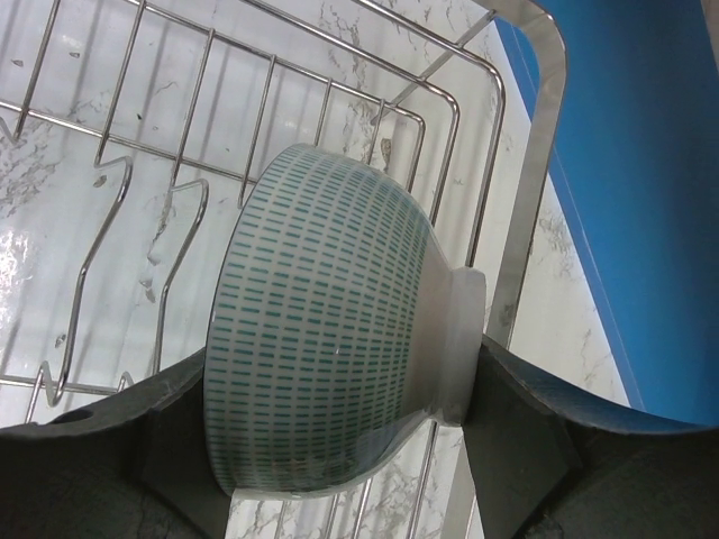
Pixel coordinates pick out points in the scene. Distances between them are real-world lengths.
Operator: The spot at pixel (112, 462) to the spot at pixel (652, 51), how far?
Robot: approx. 426 mm
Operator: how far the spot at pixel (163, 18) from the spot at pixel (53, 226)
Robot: approx. 115 mm
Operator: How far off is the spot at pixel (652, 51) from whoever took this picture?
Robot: approx. 334 mm
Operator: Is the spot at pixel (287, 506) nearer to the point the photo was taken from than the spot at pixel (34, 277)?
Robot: no
